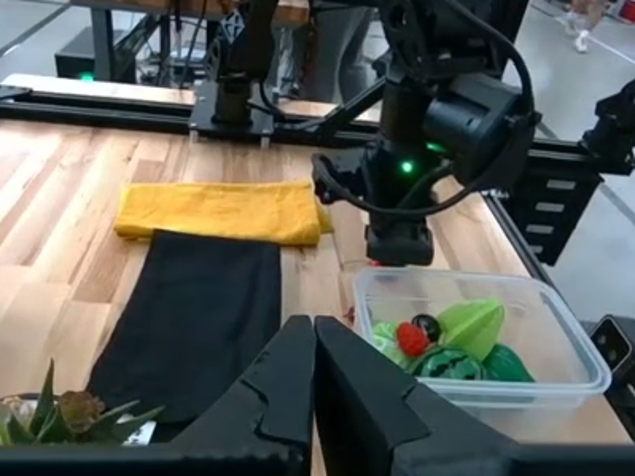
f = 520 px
Length of the straight line joining the spot at (460, 335) and the spot at (339, 397)? [centimetres] Format: JSON
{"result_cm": 35.1}
How much is the distance from the spot at (589, 295) to the spot at (2, 102)? [centimetres] Format: JSON
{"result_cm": 206.0}
does the spot at (23, 56) sit further than 200 centimetres away from the lens
Format: JSON
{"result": true}
How far is the spot at (460, 335) from me, looking through this camera? [centimetres] Format: JSON
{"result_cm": 41.0}
the depth at the spot at (428, 93)? [centimetres] Format: JSON
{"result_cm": 44.7}
Do you think the spot at (229, 425) or the spot at (589, 295) is closer to the camera? Format: JSON
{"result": "spot at (229, 425)"}
Is the spot at (339, 397) at a shallower depth than the spot at (2, 102)? Format: JSON
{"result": true}
